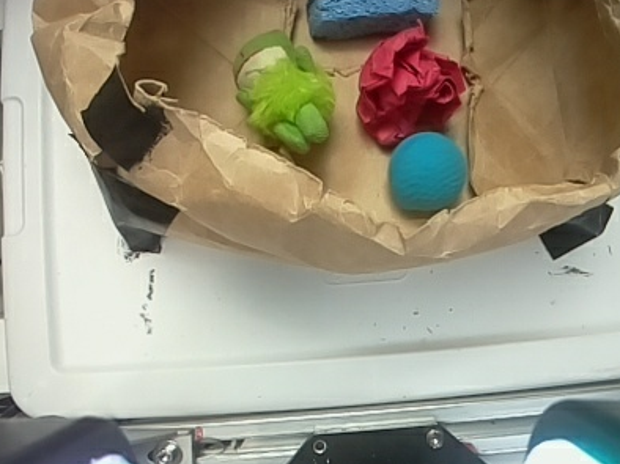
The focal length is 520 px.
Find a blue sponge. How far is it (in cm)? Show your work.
Location: (372, 8)
Endpoints: (309, 14), (439, 3)
Span in the image = √((439 - 309)² + (14 - 3)²) = 130 px
Real span ≈ 7.0 cm
Depth = focal length · real span / span in the image = 520 · 7.0 / 130 = 28.0 cm
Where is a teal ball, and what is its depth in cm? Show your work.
Location: (428, 170)
Endpoints: (389, 174), (466, 174)
Span in the image = 466 - 389 = 77 px
Real span ≈ 4.1 cm
Depth = focal length · real span / span in the image = 520 · 4.1 / 77 = 27.7 cm
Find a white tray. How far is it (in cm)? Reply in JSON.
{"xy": [359, 321], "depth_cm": 28.9}
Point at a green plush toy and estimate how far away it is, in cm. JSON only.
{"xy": [284, 93], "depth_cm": 25.2}
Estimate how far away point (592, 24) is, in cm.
27.4
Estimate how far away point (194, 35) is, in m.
0.29
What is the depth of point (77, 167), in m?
0.30
